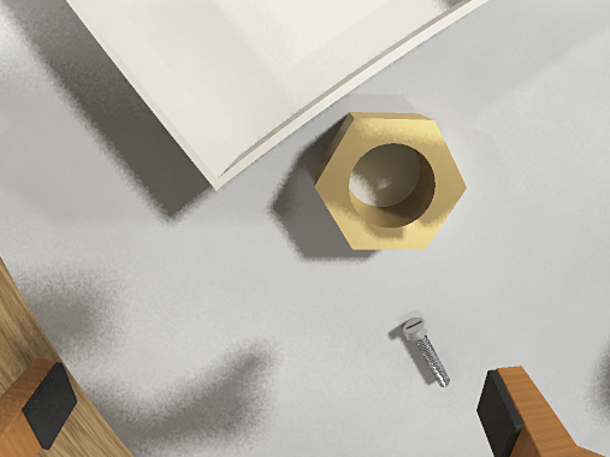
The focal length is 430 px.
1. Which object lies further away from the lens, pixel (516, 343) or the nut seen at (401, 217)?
Pixel (516, 343) is more distant.
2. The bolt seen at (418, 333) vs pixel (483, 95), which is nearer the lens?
Pixel (483, 95) sits closer.
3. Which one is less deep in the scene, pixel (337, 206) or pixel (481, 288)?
That would be pixel (337, 206).
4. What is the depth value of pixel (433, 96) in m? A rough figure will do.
0.13 m, roughly.
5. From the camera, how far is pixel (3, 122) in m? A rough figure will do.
It's 0.14 m away.
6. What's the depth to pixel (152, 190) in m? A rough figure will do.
I'd estimate 0.14 m.
